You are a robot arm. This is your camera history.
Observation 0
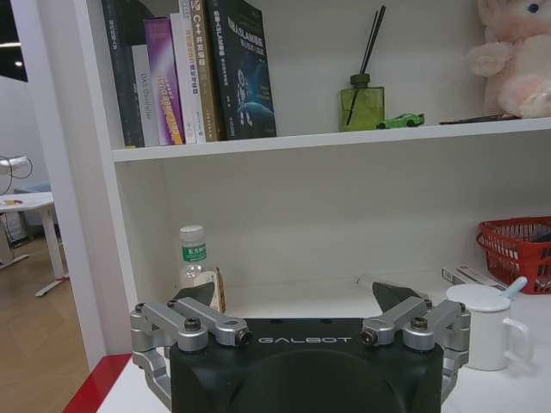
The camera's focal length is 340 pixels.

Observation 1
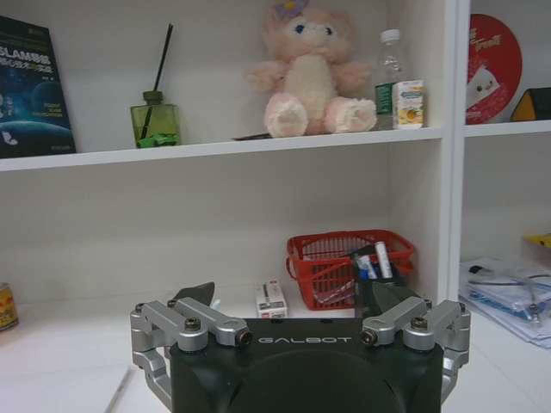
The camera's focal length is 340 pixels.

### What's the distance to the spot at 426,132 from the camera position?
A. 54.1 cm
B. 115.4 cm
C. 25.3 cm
A.

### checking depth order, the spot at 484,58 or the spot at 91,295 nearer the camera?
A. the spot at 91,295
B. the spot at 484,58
B.

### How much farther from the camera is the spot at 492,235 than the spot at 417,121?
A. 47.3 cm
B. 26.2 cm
B.

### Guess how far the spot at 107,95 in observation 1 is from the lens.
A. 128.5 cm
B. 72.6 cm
B.

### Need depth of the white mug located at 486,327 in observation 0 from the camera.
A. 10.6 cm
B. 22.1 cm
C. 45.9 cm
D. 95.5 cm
C.

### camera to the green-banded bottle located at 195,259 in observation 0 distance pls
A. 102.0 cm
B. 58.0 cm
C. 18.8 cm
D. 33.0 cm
B.

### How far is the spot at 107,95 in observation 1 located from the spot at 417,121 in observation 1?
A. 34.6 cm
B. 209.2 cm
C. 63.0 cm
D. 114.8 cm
C.

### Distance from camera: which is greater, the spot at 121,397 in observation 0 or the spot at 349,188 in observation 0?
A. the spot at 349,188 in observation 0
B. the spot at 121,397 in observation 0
A.

